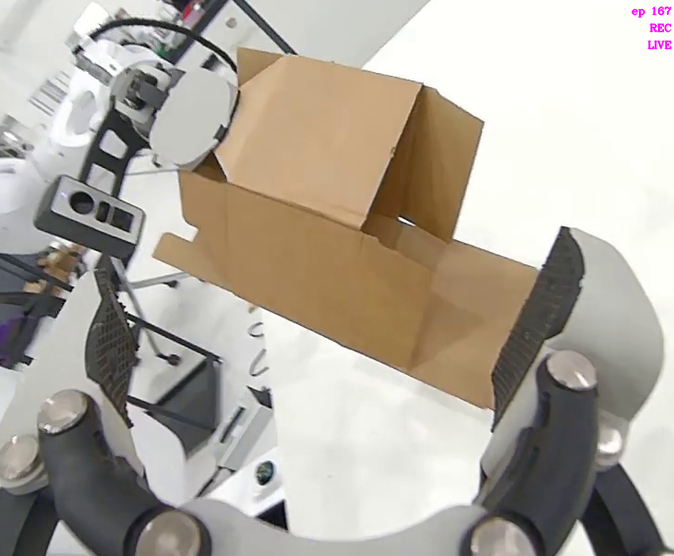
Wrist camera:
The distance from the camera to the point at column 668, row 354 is 0.248m.
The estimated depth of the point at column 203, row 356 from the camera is 1.818m.
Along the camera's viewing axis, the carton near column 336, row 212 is 0.218m out.
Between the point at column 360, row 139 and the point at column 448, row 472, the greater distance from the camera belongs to the point at column 448, row 472.
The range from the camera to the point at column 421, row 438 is 0.336m.
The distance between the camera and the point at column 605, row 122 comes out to 0.350m.
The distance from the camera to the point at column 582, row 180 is 0.342m.
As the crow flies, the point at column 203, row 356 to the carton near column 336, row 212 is 1.731m.
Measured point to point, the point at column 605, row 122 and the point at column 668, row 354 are 0.203m apart.
